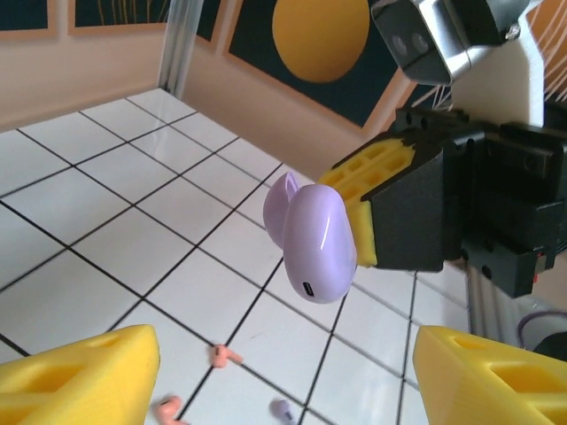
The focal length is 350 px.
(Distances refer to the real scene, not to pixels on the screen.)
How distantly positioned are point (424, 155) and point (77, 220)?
395 mm

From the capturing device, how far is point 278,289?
0.45 m

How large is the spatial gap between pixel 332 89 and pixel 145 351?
2.104 feet

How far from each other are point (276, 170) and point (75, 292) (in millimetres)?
397

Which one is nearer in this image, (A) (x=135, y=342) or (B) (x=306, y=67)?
(A) (x=135, y=342)

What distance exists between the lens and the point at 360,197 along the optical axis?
15.2cm

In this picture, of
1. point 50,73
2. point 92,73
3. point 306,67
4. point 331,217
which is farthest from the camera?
point 306,67

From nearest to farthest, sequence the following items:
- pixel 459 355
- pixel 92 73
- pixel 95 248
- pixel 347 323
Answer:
pixel 459 355, pixel 95 248, pixel 347 323, pixel 92 73

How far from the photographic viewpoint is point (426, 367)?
8.3 cm

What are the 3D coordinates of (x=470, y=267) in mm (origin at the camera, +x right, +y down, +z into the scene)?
(359, 101, 660)

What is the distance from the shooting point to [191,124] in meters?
0.65

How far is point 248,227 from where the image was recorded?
0.51 m

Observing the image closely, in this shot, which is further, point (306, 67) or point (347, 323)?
point (306, 67)

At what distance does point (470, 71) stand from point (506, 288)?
0.10 m

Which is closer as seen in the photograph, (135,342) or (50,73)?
(135,342)

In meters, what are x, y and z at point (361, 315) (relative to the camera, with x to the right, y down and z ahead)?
(0.106, 0.135, 0.468)

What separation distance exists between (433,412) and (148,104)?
678mm

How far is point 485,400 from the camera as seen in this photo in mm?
61

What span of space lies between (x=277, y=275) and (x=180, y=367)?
0.569 feet

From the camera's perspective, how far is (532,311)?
640mm

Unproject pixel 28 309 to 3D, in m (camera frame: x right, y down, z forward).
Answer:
(-0.231, 0.087, 0.316)

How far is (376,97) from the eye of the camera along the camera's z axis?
0.63 m

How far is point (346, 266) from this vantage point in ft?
0.44
